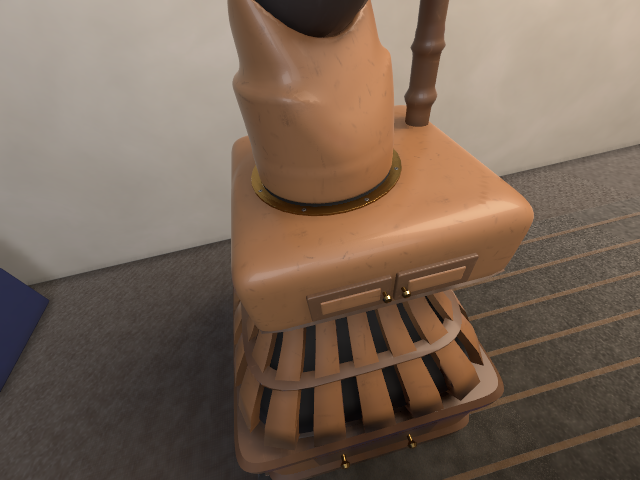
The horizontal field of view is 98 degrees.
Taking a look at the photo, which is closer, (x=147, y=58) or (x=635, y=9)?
(x=147, y=58)

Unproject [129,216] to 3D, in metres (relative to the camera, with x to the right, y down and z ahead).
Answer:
(-0.787, -0.097, 1.148)

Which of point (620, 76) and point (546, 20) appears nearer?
point (546, 20)

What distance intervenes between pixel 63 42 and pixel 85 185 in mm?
463

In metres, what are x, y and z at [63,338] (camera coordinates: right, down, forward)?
(-0.988, 0.380, 1.070)

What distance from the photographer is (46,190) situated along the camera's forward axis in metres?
1.003

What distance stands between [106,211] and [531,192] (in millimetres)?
1910

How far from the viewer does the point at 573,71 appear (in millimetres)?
1138

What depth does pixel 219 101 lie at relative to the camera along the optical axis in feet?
3.045

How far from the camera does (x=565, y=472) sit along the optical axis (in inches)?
25.90

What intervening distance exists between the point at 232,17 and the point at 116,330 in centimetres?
121.7

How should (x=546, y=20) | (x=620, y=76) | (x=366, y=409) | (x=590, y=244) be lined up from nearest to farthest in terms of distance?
(x=366, y=409) → (x=546, y=20) → (x=590, y=244) → (x=620, y=76)

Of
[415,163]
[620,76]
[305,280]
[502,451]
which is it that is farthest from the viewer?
[620,76]

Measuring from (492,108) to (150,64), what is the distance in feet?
4.200

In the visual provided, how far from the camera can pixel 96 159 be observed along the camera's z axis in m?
0.968

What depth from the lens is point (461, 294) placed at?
100.7 centimetres

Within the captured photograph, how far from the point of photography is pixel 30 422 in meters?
0.872

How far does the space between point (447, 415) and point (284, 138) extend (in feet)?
1.765

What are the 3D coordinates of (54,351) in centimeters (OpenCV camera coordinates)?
(-99.0, 41.6, 103.6)

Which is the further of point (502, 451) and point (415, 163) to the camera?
point (502, 451)

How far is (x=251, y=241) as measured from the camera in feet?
1.022

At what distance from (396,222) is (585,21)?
53.89 inches

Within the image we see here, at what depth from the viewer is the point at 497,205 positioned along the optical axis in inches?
12.33
